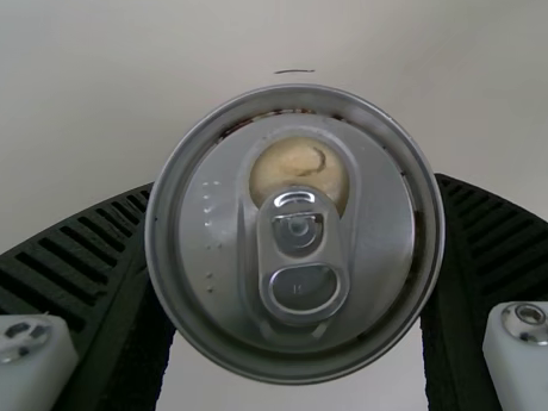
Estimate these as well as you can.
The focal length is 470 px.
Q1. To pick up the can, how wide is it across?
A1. about 6.0cm

